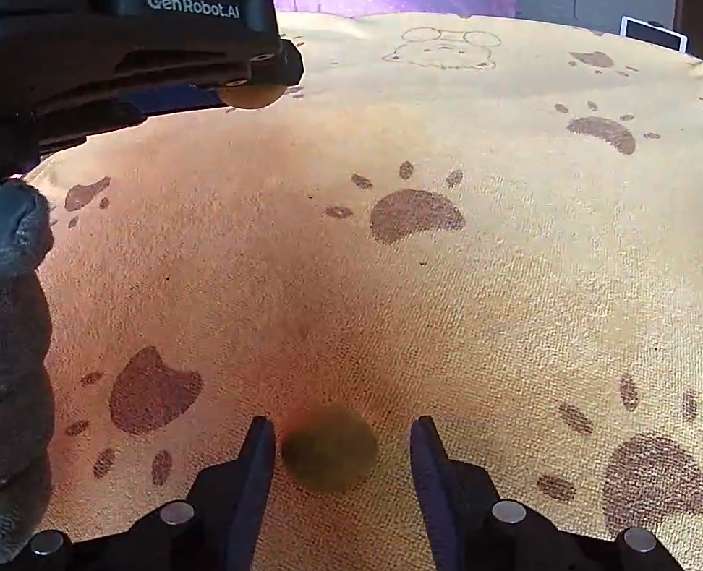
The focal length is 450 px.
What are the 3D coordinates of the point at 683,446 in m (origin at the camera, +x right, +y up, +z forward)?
(0.118, -0.054, 0.117)

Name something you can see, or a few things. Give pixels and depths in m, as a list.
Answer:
- towel (489,315): 0.167 m
- blurred greenish fruit (330,450): 0.138 m

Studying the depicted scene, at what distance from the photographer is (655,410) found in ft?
0.424

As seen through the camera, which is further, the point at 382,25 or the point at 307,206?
the point at 382,25

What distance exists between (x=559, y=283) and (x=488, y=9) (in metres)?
1.569

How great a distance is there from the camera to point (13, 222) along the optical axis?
71mm

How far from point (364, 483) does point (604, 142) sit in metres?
0.236

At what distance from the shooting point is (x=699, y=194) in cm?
19.7

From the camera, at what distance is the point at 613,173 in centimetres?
21.2

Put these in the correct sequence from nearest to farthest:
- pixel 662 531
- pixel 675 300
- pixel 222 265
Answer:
pixel 662 531 → pixel 675 300 → pixel 222 265

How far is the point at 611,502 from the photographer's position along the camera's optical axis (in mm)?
111

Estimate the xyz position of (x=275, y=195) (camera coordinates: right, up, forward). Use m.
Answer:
(-0.041, 0.049, 0.236)

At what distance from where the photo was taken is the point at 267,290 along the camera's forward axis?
191mm

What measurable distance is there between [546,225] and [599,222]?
0.096 ft

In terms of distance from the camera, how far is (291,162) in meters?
0.253

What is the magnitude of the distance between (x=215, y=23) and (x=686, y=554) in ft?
0.627

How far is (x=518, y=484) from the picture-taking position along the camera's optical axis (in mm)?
122

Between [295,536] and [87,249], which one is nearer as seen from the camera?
[295,536]
